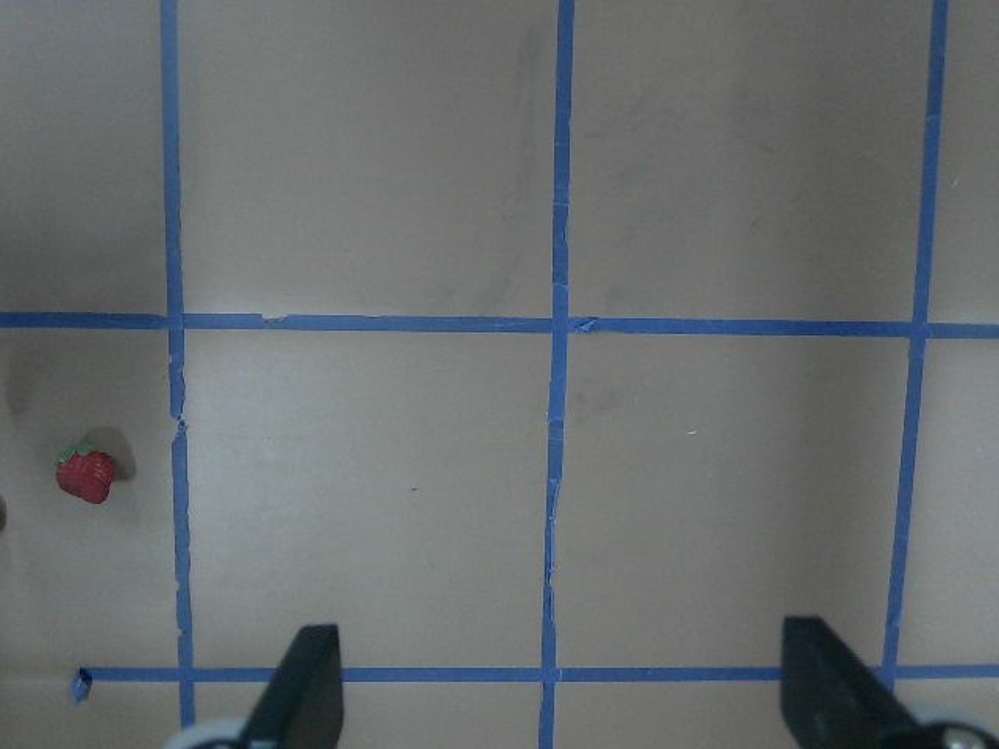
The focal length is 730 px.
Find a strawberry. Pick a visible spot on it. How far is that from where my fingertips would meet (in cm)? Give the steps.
Where the fingertips would meet: at (556, 637), depth ≈ 16.0 cm
Strawberry: at (85, 475), depth ≈ 43.6 cm
Forward = object depth - fingertip depth = 43.6 - 16.0 = 27.6 cm
Right of the fingertips ≈ -26.3 cm
Down from the fingertips ≈ 0.1 cm
Total distance = √(forward² + right² + down²) = √(27.6² + (-26.3)² + 0.1²) = 38.1 cm
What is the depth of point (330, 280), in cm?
45.6
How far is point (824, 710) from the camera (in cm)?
12.6
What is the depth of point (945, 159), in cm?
45.8
